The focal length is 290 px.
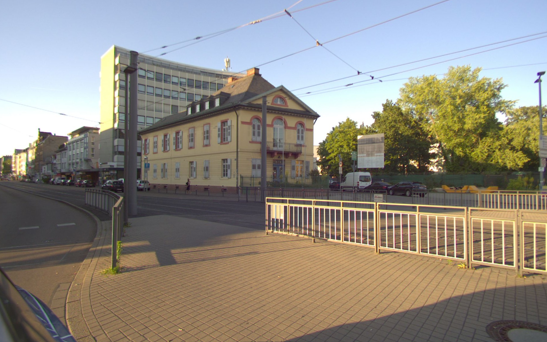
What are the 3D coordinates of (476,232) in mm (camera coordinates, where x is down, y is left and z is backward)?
(1689, -5723, -8143)

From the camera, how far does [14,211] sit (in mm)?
14035

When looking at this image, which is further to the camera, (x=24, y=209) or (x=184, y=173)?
(x=184, y=173)

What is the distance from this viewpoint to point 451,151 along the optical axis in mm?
50969

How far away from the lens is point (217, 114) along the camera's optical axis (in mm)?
31701

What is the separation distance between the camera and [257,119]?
1240 inches

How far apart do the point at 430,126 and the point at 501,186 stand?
20801 mm

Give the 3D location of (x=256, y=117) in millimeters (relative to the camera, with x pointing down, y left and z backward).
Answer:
(-5542, 1770, -30254)

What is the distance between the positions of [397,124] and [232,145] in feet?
137

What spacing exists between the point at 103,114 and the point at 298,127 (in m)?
48.5

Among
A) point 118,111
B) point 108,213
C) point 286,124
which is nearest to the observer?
point 108,213

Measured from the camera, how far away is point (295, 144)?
3249cm

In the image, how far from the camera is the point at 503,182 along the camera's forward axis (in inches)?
1526

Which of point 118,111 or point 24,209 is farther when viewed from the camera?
point 118,111

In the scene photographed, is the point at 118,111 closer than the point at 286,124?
No

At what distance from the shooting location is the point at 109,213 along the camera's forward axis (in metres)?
11.7

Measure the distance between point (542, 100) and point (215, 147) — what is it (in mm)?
28244

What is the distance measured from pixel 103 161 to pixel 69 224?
2354 inches

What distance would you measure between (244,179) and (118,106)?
4116 centimetres

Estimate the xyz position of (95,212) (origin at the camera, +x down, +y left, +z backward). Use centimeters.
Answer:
(177, 781, -1243)

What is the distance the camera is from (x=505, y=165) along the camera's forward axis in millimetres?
50596

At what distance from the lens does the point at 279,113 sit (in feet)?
102

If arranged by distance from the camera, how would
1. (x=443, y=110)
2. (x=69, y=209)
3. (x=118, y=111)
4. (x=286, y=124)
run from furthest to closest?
(x=118, y=111) → (x=443, y=110) → (x=286, y=124) → (x=69, y=209)
